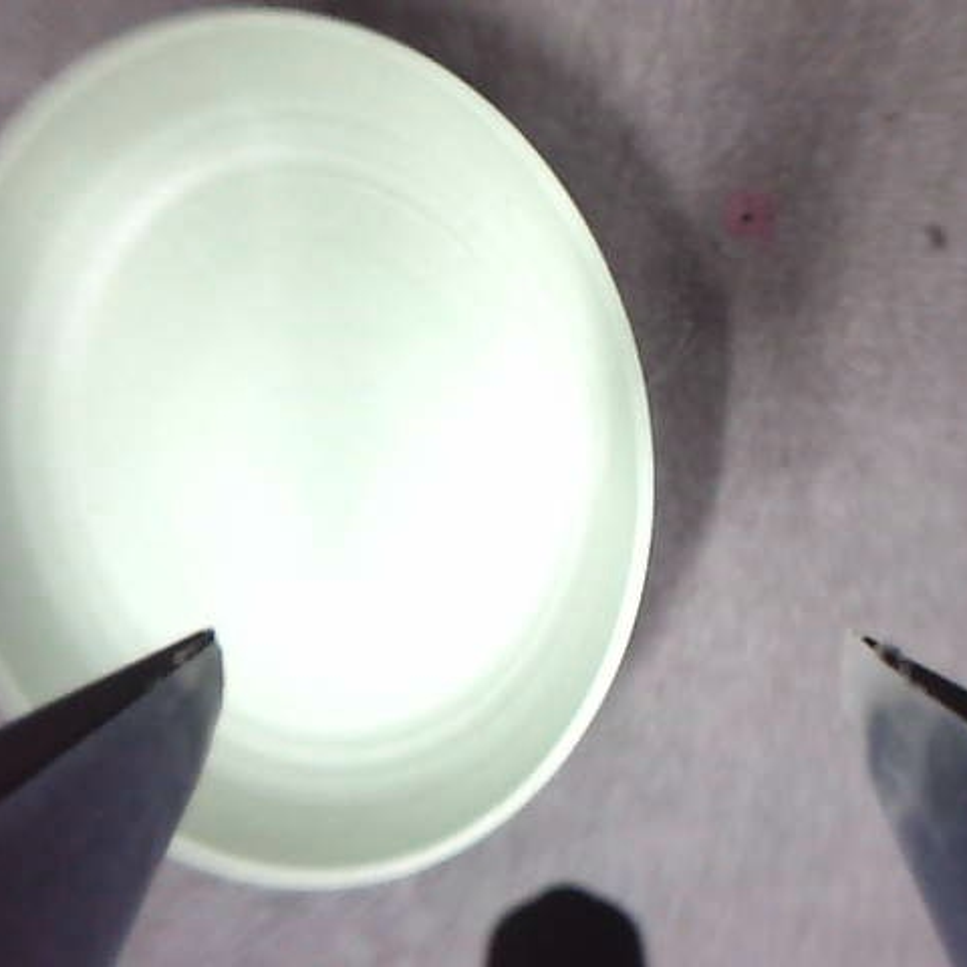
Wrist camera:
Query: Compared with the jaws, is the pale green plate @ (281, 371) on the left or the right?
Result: left
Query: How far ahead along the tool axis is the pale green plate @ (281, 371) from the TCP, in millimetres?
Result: 116 mm
